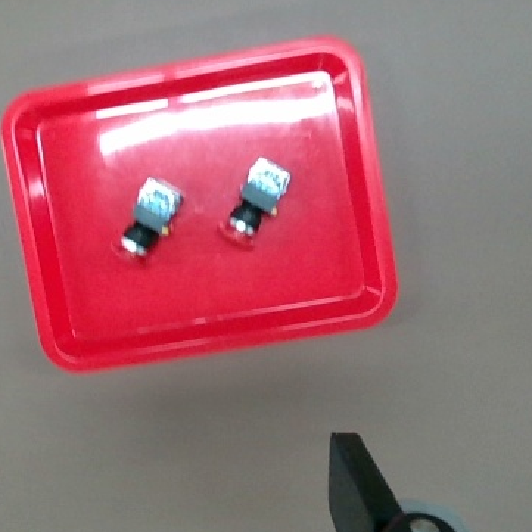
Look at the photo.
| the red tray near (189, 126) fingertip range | 16in |
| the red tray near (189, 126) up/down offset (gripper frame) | up 5in |
